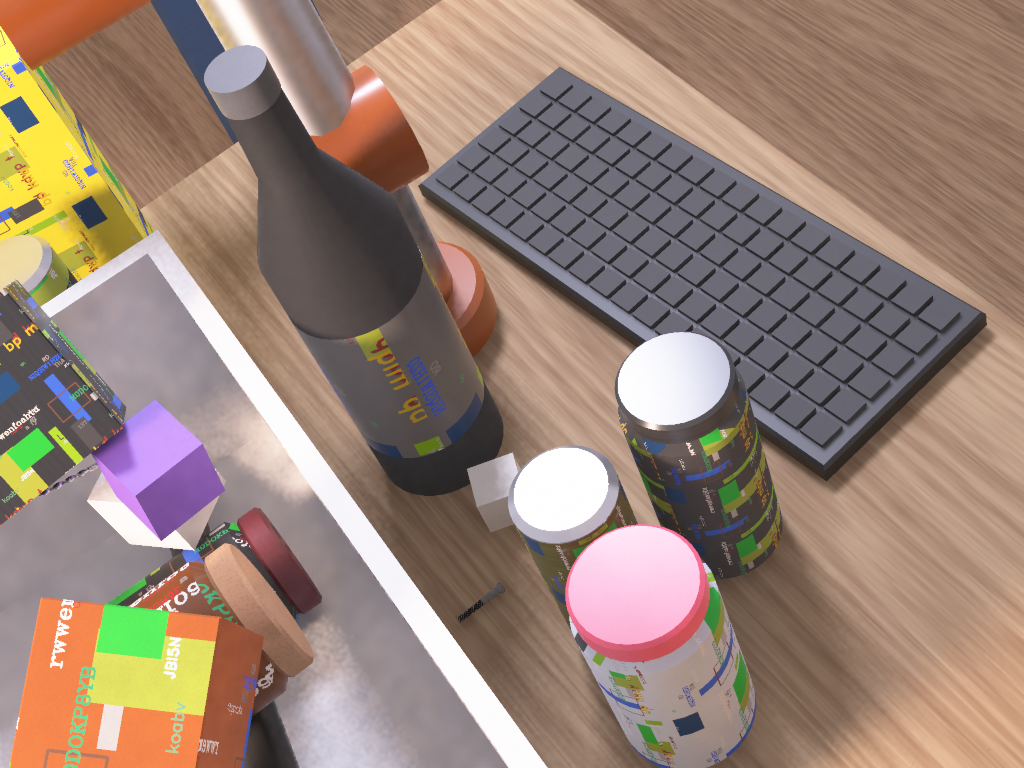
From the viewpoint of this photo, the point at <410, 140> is eighty-seven centimetres away.
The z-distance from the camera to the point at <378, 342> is eighty-two centimetres.
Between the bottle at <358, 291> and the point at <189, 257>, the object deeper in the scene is the point at <189, 257>.
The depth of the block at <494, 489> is eighty-nine centimetres.
